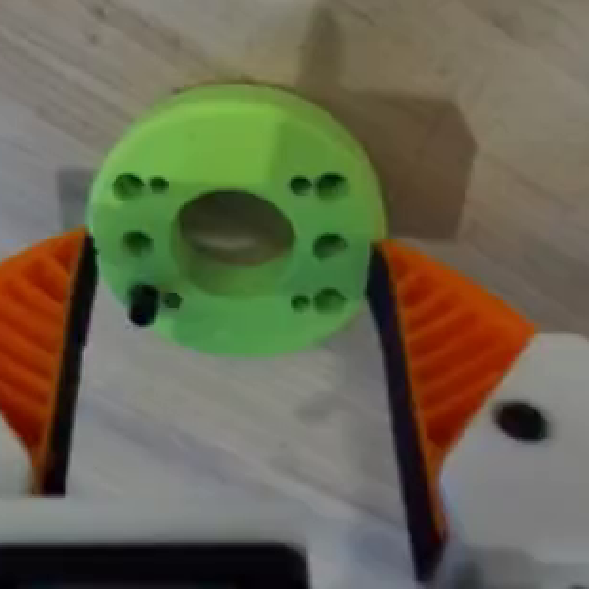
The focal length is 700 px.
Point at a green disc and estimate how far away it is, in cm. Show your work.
Pixel: (246, 278)
Endpoints: (88, 220), (384, 220)
Apparent size = 384 − 88 = 296 px
Actual size ≈ 8.6 cm
Depth = focal length × actual size / apparent size = 700 × 8.6 / 296 = 20.3 cm
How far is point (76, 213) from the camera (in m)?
0.23
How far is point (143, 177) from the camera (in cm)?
20.2
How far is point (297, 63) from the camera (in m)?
0.20
